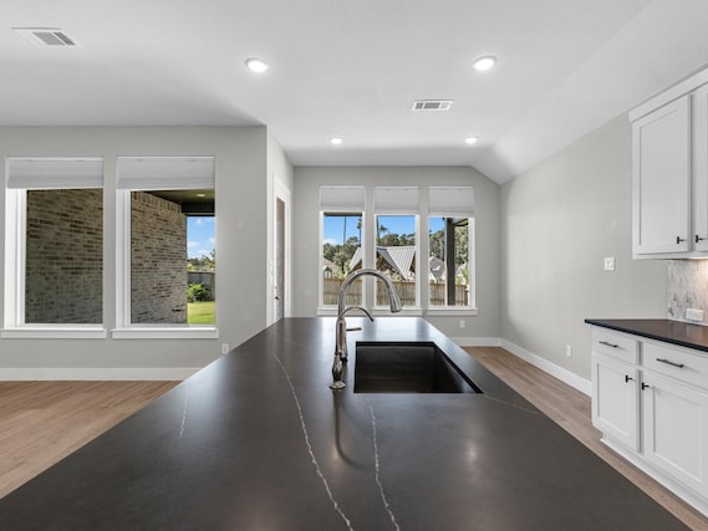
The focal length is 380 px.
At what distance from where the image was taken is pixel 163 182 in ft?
13.5

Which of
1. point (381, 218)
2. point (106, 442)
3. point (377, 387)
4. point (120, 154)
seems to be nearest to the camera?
point (106, 442)

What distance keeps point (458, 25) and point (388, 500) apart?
2.64 metres

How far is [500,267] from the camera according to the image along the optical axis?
224 inches

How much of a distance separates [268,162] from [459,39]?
90.7 inches

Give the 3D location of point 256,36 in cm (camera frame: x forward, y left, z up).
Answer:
(249, 63, 149)

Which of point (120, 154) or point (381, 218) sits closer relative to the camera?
point (120, 154)

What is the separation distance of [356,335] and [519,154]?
366cm

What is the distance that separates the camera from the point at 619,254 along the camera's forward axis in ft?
10.7

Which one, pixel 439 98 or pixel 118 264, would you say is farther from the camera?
pixel 118 264

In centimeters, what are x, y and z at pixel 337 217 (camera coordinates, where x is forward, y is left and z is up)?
(578, 24, 73)

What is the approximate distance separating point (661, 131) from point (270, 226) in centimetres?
336

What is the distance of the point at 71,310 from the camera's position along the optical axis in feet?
14.3

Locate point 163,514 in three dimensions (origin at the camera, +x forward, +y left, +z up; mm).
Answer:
(540, 268, -350)

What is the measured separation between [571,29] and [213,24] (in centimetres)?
222

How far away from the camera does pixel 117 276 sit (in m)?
4.10

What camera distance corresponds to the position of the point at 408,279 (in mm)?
5822

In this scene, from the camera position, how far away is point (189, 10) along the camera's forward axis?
2.23 m

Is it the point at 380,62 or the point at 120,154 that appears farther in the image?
the point at 120,154

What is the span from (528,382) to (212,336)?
11.0 ft

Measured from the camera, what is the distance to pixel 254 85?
3.16m

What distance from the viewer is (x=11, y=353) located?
13.5 feet

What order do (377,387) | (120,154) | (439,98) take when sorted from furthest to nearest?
(120,154)
(439,98)
(377,387)
